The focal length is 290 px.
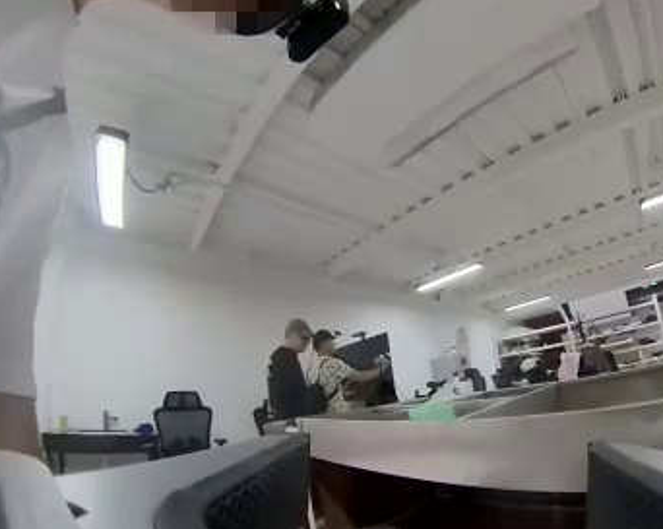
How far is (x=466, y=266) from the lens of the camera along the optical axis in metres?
3.650

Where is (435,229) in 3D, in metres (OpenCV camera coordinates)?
(1.286, -0.465, 3.572)

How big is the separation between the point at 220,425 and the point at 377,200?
2971mm

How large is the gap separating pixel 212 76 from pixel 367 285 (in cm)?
361.5

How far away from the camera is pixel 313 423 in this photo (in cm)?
55.7

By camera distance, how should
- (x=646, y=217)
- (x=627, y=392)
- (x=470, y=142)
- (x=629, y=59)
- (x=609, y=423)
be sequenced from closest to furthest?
(x=609, y=423) < (x=627, y=392) < (x=629, y=59) < (x=470, y=142) < (x=646, y=217)

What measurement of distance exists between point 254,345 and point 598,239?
5201 mm

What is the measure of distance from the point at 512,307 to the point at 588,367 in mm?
2501

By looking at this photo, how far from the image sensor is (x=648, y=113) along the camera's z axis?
1.249m

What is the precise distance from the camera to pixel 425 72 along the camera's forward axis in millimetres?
1368

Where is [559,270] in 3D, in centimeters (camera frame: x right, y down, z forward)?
(362.2, 3.1, 377.3)

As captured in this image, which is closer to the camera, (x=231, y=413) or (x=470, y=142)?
(x=470, y=142)

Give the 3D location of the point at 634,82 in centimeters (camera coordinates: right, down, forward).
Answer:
(206.3, -149.7, 122.9)

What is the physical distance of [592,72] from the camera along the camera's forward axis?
131.5 centimetres

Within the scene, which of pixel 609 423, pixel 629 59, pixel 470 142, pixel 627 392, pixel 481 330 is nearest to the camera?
pixel 609 423

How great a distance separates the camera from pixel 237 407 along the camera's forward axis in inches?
129.17

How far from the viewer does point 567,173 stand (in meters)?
2.317

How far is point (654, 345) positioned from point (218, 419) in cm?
670.8

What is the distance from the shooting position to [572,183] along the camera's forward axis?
2425 mm

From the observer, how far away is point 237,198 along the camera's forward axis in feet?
9.805

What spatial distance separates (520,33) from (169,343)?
12.879ft

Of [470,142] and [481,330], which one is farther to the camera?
[481,330]

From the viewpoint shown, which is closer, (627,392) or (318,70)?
(627,392)
